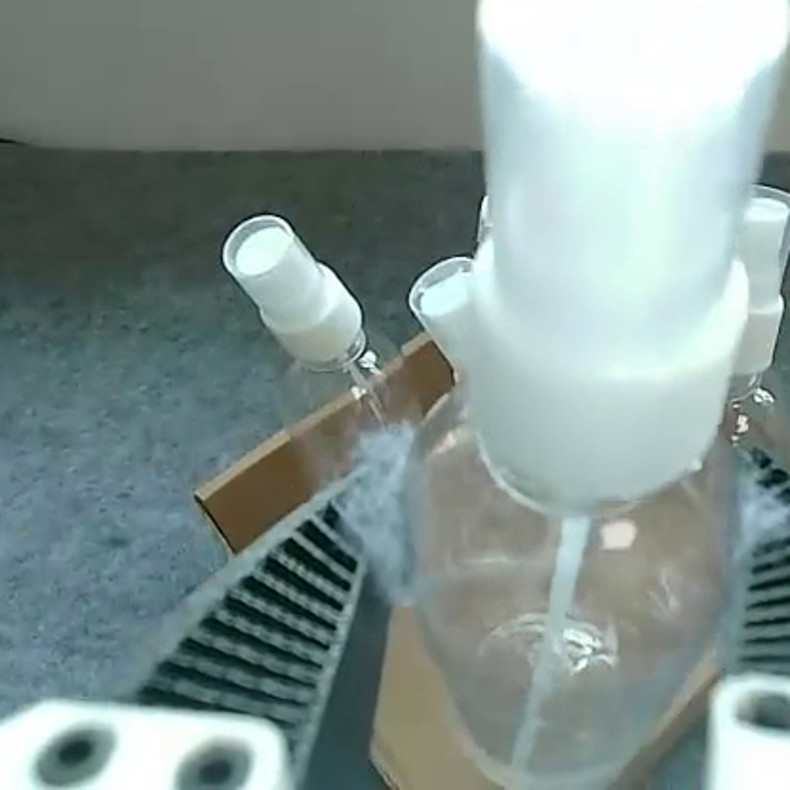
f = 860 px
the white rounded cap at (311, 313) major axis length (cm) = 4.5
